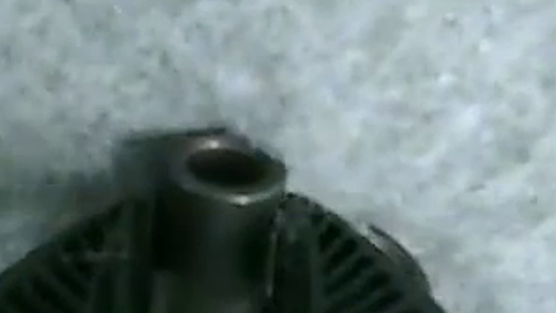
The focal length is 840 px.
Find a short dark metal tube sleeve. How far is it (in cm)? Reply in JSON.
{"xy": [222, 190], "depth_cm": 10.8}
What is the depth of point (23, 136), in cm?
12.3
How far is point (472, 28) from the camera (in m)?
0.117
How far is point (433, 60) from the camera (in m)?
0.119
